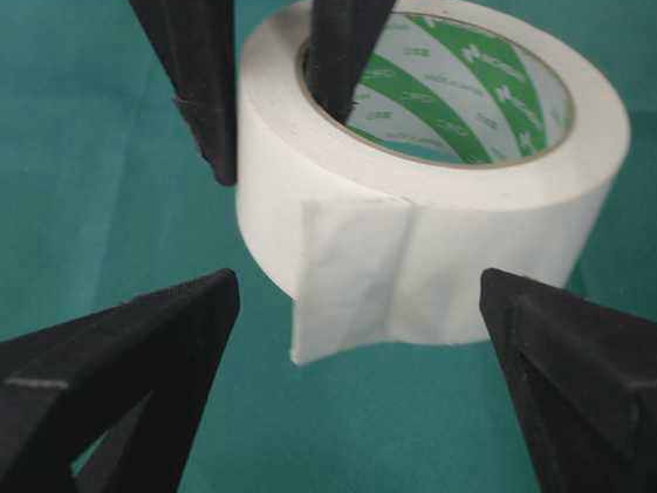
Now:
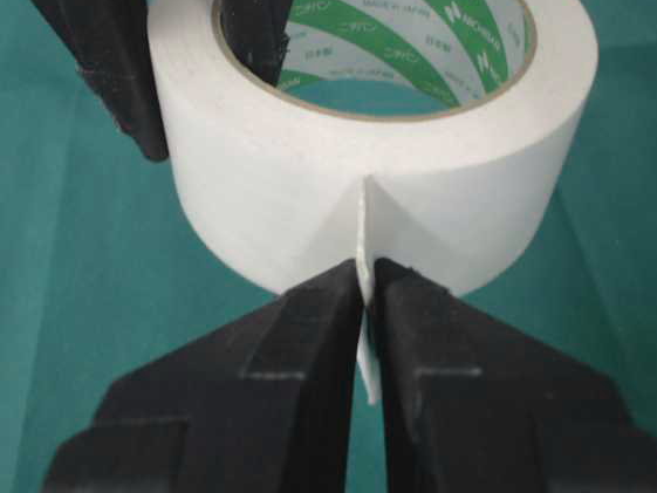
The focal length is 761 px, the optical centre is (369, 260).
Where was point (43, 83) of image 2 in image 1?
[106, 95]
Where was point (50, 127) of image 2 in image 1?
[110, 135]
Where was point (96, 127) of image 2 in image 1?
[152, 139]
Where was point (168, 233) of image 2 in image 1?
[211, 243]
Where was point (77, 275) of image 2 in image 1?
[127, 274]
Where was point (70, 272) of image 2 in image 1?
[121, 270]
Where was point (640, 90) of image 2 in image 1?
[655, 152]
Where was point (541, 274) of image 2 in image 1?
hidden
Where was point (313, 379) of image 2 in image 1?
on the gripper
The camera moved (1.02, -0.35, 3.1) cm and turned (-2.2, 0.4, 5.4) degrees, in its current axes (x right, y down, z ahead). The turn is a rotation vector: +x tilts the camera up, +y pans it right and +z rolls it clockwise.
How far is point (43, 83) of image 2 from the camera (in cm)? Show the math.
Same point in image 1: (106, 95)
Lens distortion: small
With the camera's turn undone = (106, 95) rotated by (2.2, -0.4, -5.4) degrees = (82, 90)
Parallax in x = 82 − 43 = 39 px
Pixels from centre = 82 − 369 = -287 px
Depth = (focal length × move right − pixels from centre × move ahead) ÷ parallax = (761 × 1.02 − (-287) × 3.1) ÷ 39 = (776.22 − (-889.7)) ÷ 39 = 1665.92 ÷ 39 = 42.7 cm
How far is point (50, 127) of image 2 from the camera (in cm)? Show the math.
Same point in image 1: (110, 135)
Lens distortion: small
With the camera's turn undone = (110, 135) rotated by (2.2, -0.4, -5.4) degrees = (90, 130)
Parallax in x = 90 − 50 = 40 px
Pixels from centre = 90 − 369 = -279 px
Depth = (focal length × move right − pixels from centre × move ahead) ÷ parallax = (761 × 1.02 − (-279) × 3.1) ÷ 40 = (776.22 − (-864.9)) ÷ 40 = 1641.12 ÷ 40 = 41.0 cm
